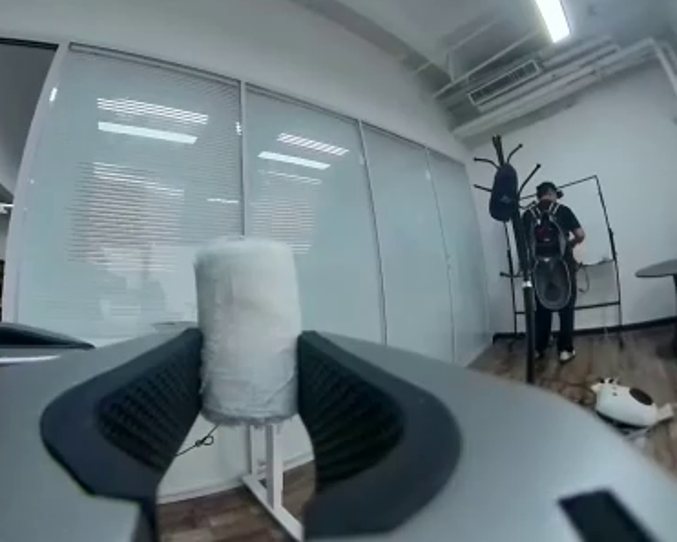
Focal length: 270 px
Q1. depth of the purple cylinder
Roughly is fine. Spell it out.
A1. Purple cylinder not visible.

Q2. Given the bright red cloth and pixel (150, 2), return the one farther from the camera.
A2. Bright red cloth not visible.

